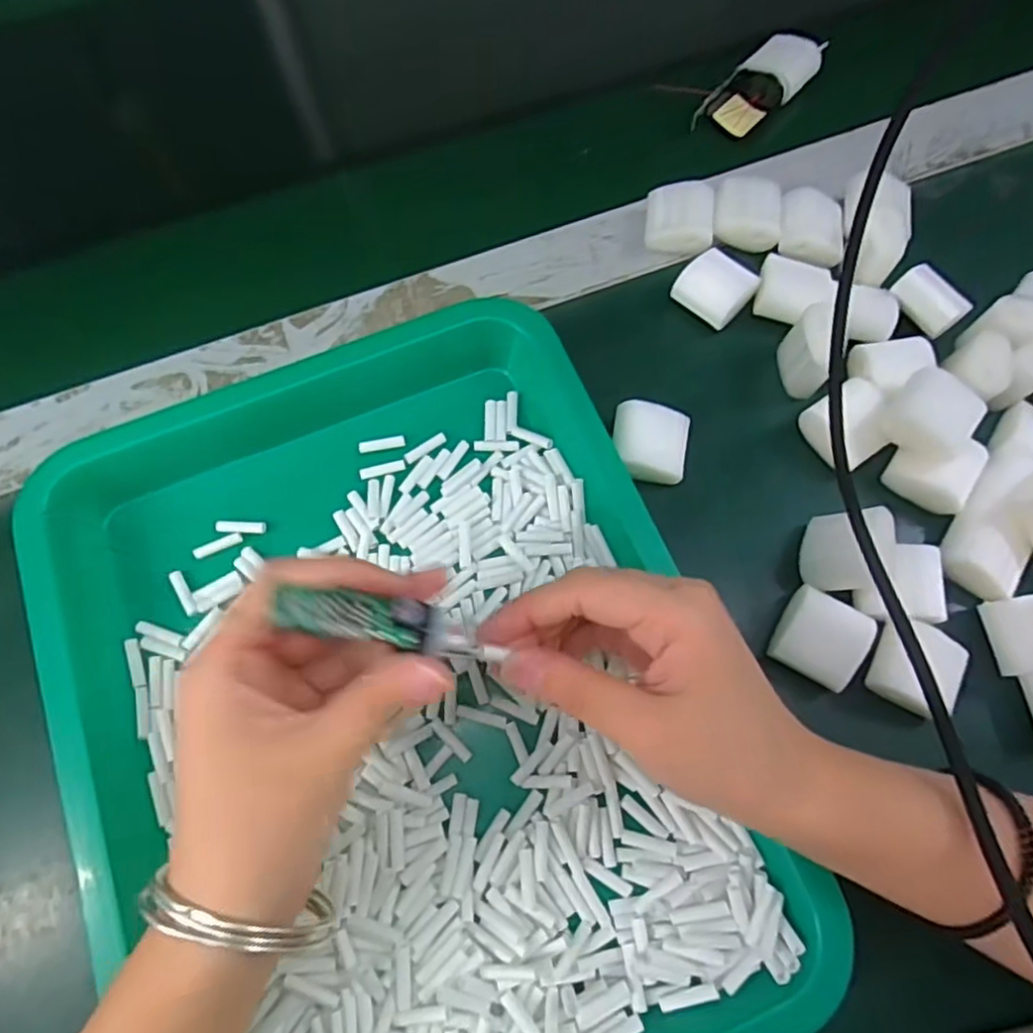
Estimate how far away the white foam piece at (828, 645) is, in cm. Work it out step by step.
Opposite edges: (781, 615), (864, 660)
True size ≈ 4.2 cm
Apparent size = √((864 - 781)² + (660 - 615)²) = 94 px
Focal length ≈ 650 px
Depth = focal length × true size / apparent size = 650 × 4.2 / 94 = 29.0 cm
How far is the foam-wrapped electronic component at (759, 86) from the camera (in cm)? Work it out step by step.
Opposite edges: (691, 129), (826, 42)
True size ≈ 10.1 cm
Apparent size = √((826 - 691)² + (129 - 42)²) = 161 px
Depth = focal length × true size / apparent size = 650 × 10.1 / 161 = 40.8 cm
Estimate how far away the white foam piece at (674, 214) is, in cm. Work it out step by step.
Opposite edges: (681, 182), (680, 257)
True size ≈ 4.2 cm
Apparent size = √((681 - 680)² + (257 - 182)²) = 75 px
Depth = focal length × true size / apparent size = 650 × 4.2 / 75 = 36.4 cm
